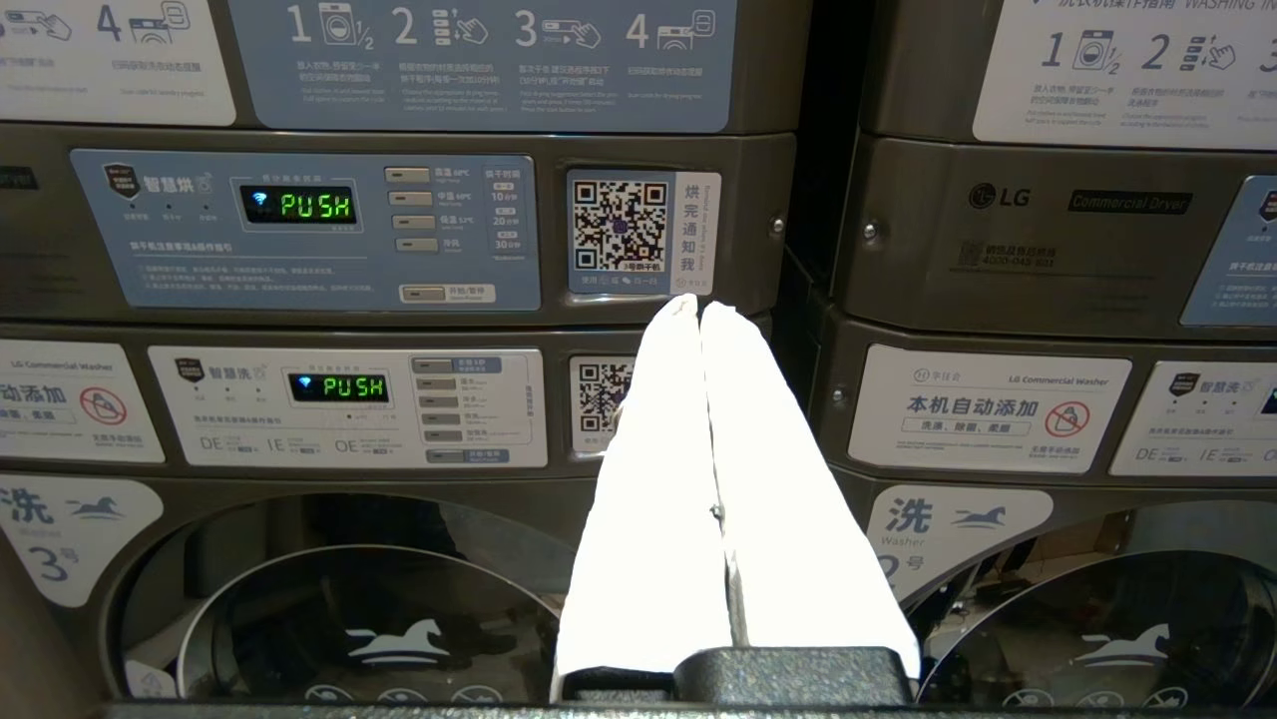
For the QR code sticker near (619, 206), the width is 2.4 inches.
